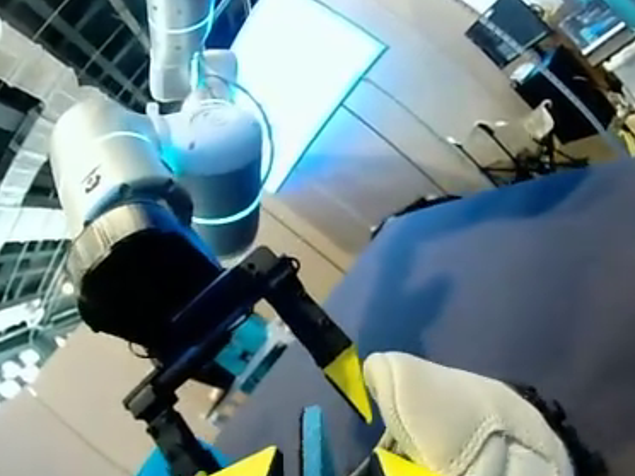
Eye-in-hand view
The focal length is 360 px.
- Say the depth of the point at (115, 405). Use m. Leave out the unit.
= 2.02
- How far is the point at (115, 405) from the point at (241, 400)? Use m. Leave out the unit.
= 0.95
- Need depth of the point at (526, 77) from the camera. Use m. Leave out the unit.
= 1.86
